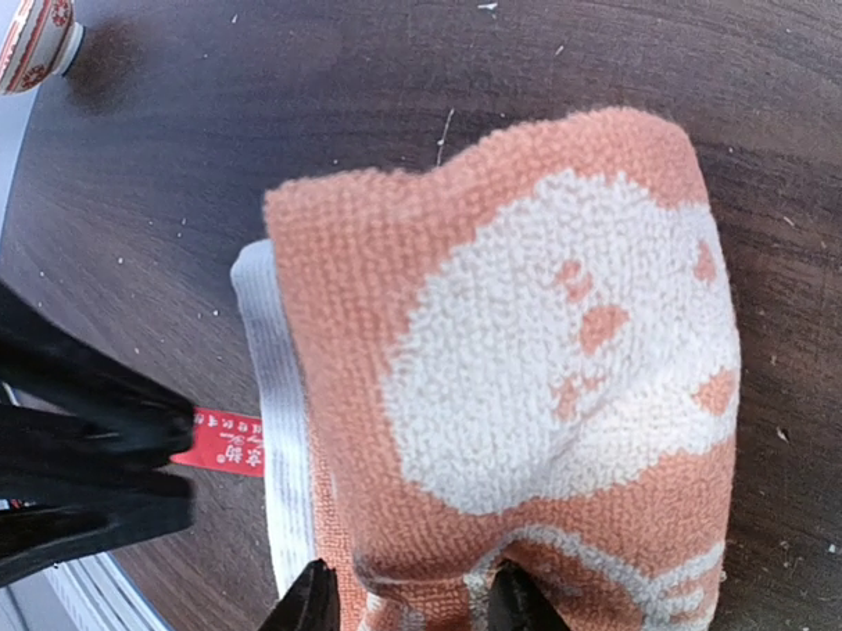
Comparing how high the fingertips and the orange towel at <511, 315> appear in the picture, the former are lower.
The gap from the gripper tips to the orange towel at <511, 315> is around 0.070 meters.
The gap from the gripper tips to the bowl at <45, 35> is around 0.418 meters.
